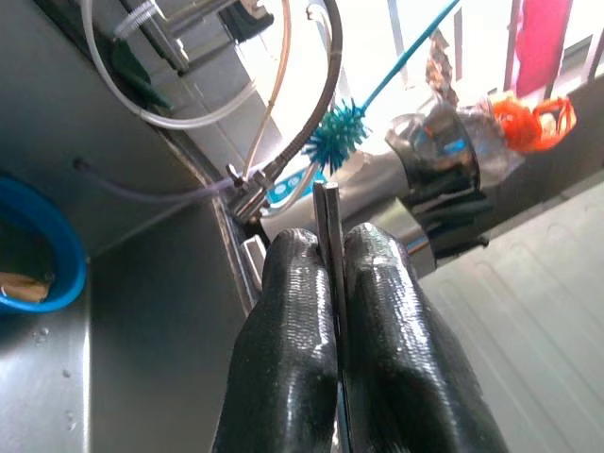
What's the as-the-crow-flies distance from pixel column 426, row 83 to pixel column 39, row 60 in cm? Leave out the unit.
50.0
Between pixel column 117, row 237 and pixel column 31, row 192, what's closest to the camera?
pixel column 31, row 192
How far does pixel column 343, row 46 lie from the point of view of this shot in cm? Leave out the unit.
41.0
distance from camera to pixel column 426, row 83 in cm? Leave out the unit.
57.6
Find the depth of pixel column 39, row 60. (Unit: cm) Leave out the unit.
36.8
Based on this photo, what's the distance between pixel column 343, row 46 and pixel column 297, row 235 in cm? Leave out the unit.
38.2
